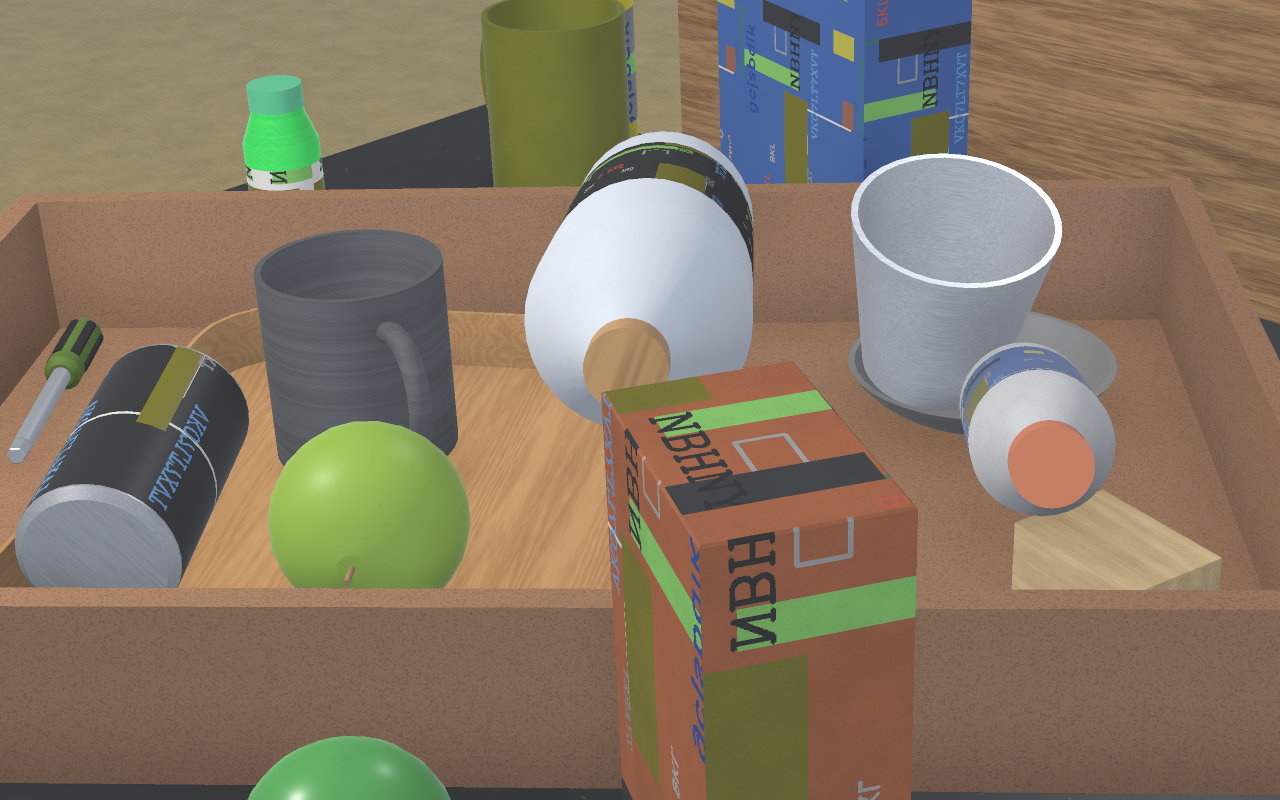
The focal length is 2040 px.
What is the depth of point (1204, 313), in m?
0.925
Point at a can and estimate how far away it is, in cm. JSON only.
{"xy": [136, 475], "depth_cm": 79.7}
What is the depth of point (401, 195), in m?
1.043
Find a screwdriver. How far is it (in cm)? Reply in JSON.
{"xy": [59, 378], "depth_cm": 100.0}
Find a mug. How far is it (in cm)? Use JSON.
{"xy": [553, 88], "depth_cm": 117.1}
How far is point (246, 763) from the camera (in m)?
0.724
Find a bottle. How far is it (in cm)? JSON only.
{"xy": [1035, 430], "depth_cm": 72.7}
